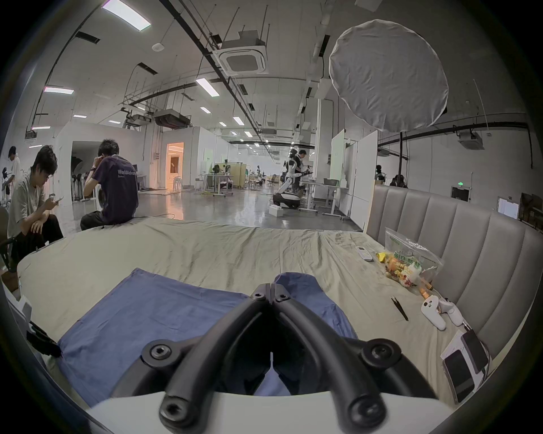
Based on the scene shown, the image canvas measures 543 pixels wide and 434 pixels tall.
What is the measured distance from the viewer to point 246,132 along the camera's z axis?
6.93m

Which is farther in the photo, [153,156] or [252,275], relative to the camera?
[153,156]

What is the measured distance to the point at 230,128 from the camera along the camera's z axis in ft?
22.81

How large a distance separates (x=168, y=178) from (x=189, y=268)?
24.917 feet

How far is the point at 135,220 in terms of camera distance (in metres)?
0.92

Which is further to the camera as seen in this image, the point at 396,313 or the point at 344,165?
the point at 344,165

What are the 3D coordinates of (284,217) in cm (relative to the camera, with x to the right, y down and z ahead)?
(25.8, 1.9, 322.9)

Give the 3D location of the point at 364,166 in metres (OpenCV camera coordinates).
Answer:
(1.746, -0.948, 2.615)

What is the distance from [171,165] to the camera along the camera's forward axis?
6.37 meters

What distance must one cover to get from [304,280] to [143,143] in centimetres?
832.8

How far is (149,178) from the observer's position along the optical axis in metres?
5.65

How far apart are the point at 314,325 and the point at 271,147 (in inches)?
290.91

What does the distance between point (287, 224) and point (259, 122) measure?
6.36 meters

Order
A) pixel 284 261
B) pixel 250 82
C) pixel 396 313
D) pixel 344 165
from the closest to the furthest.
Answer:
1. pixel 396 313
2. pixel 284 261
3. pixel 344 165
4. pixel 250 82

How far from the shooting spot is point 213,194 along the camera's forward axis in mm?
5372

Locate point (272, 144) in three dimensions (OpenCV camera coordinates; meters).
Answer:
(0.014, -3.224, 6.702)

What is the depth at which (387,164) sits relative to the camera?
6.83 m

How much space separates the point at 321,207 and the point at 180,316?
465.5cm

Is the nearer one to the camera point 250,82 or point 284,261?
point 284,261

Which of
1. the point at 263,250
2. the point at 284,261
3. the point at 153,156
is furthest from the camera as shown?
the point at 153,156

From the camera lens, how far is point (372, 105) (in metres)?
0.80

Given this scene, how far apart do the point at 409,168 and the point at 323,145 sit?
478.0 cm

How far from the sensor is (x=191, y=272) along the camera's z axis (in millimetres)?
486
